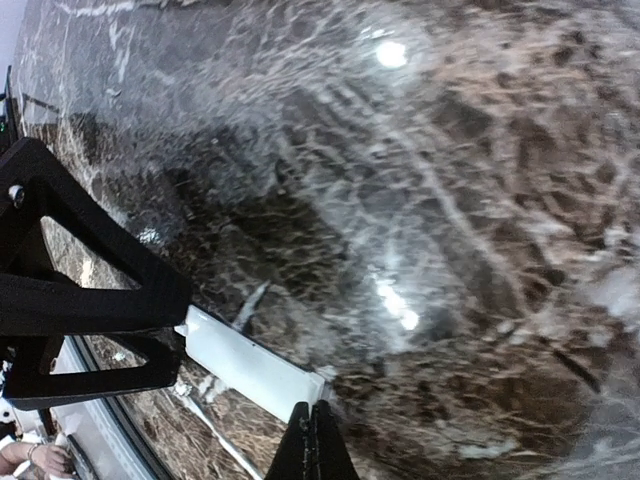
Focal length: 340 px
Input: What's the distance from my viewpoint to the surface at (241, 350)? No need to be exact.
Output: Approximately 110 millimeters.
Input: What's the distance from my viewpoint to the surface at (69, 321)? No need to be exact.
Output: Approximately 70 millimeters.
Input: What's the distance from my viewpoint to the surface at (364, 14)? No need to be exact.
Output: Approximately 68 millimeters.
